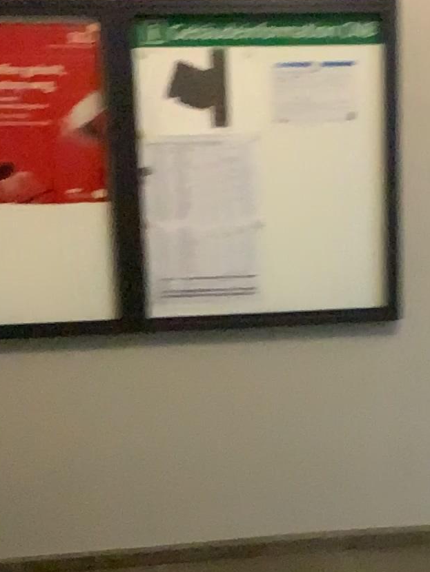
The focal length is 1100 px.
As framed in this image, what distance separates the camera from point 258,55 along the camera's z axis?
151 inches

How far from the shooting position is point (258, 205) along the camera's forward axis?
3.90 meters

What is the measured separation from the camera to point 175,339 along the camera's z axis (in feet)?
12.9

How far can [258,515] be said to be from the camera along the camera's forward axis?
4.04 meters

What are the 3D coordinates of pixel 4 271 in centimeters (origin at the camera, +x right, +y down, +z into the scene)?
(-73, -5, 388)

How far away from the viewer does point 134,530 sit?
4.01 meters

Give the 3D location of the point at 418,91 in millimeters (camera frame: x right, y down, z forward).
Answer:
(722, -688, 3877)

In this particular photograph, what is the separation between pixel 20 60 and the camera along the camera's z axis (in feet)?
12.4

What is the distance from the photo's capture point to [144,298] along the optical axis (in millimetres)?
3910

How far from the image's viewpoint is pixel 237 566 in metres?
3.92

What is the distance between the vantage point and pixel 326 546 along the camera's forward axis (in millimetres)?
4050
